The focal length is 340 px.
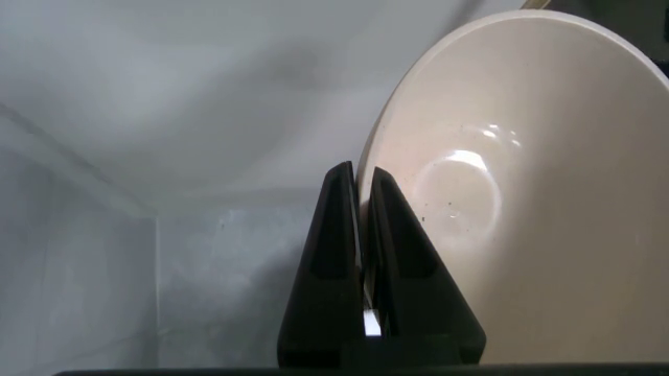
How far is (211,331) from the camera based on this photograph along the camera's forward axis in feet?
2.32

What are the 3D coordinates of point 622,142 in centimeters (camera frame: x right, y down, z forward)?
(12.1, -2.1, 14.2)

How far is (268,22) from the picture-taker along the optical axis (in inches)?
8.54

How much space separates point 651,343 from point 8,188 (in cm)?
46.9

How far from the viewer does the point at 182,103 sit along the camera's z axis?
0.29 metres

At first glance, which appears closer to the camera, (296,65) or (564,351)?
(564,351)

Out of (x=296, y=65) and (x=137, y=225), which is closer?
(x=296, y=65)

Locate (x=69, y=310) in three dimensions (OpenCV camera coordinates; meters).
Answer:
(-0.319, 0.141, 0.404)

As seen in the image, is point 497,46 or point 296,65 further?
point 296,65

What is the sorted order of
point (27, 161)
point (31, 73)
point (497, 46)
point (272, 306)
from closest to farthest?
point (497, 46) → point (31, 73) → point (27, 161) → point (272, 306)

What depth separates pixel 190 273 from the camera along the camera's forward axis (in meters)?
0.72

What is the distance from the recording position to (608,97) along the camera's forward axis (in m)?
0.14

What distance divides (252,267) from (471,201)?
655 mm

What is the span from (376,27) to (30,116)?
0.28 m

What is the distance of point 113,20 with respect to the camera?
7.65 inches

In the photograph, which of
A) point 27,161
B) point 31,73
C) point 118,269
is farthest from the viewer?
point 118,269

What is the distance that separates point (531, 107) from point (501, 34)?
0.149 ft

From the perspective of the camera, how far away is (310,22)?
22.3 centimetres

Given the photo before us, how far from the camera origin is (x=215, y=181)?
502mm

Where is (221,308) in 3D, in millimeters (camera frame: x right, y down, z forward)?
(-241, 245, 720)

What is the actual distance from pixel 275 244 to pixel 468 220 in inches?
25.44

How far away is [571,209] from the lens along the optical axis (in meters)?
0.16

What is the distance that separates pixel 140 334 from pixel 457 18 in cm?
69.3
